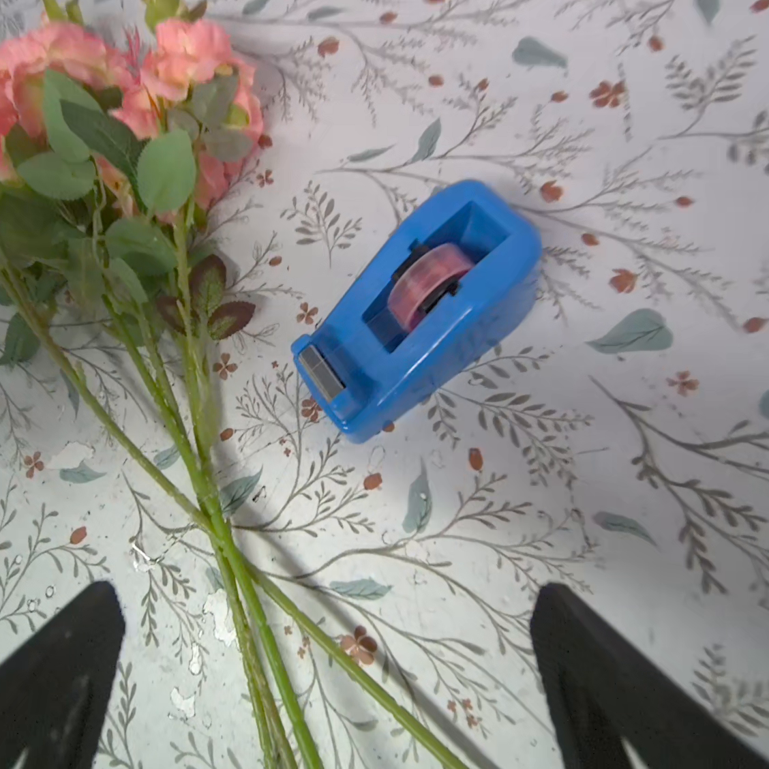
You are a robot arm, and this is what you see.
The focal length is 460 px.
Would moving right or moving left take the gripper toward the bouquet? Left
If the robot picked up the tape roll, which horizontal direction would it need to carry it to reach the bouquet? Left
